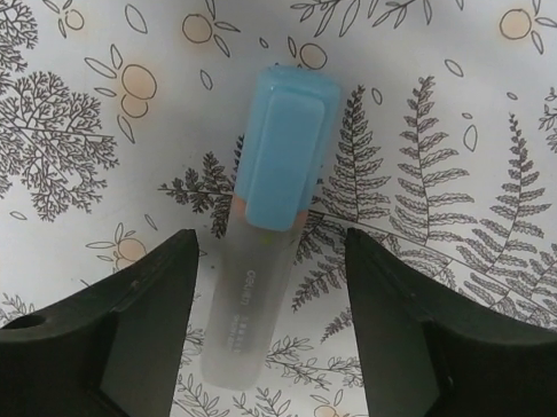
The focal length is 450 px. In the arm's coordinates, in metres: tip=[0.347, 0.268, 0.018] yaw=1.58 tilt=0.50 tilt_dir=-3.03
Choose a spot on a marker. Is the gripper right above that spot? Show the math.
Marker: pixel (280, 155)
Going straight down, the gripper lands at: (270, 240)
Offset right in the image: about 0.004 m
Offset up in the image: about 0.034 m
Image right, in the arm's axes = (cos(yaw), sin(yaw)) = (cos(1.58), sin(1.58)) = (-0.009, 1.000)
Image up, in the arm's axes = (-sin(yaw), cos(yaw)) = (-1.000, -0.009)
Move = offset right * image right + offset up * image up = 0.004 * (-0.009, 1.000) + 0.034 * (-1.000, -0.009) = (-0.034, 0.004) m
Target = tip + move = (0.347, 0.268) + (-0.034, 0.004) = (0.313, 0.272) m
Distance to move = sqrt((-0.034)^2 + 0.004^2) = 0.034 m
Lined up (within 0.02 m)? 0.034 >= 0.02, so no
